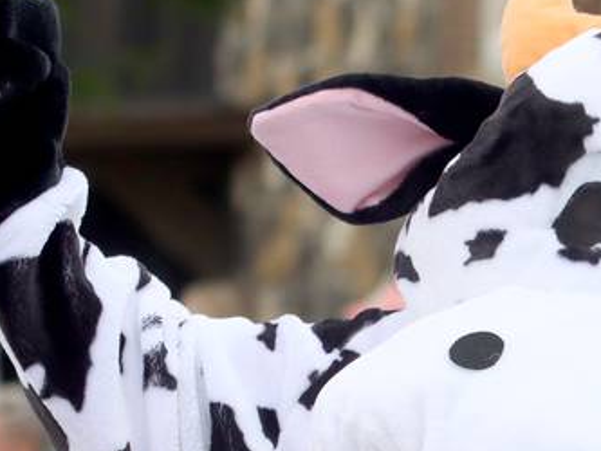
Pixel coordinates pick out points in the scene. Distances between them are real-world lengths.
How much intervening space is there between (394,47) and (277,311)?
8.22ft

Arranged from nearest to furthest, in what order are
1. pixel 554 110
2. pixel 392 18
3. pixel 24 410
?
pixel 554 110 → pixel 24 410 → pixel 392 18

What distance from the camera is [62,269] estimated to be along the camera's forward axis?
18.7ft

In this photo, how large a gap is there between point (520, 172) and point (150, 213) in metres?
30.9

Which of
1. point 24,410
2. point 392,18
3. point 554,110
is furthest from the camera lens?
point 392,18

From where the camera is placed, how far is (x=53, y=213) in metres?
5.61

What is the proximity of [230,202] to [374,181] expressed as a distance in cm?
3035

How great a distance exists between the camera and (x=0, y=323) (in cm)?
572

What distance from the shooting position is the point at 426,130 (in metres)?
6.12

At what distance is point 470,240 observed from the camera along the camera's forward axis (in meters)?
5.63

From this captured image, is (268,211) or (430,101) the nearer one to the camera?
(430,101)

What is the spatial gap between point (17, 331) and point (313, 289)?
1178 inches

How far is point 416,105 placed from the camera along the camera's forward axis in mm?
6088

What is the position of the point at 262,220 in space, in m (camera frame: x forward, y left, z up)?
(35.74, 0.24, 0.03)

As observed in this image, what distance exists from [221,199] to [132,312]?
30.8 meters

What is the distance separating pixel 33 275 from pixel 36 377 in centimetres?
13

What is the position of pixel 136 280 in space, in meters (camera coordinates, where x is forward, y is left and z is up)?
(5.97, 0.17, -0.06)

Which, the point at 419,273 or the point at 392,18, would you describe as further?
the point at 392,18

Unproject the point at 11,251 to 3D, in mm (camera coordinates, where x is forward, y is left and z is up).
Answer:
(5579, 280, -25)

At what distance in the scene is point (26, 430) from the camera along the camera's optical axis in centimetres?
1473

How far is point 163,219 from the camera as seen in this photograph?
121 ft

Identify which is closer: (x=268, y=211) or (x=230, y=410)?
(x=230, y=410)

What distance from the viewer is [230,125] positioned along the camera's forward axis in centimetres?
3497
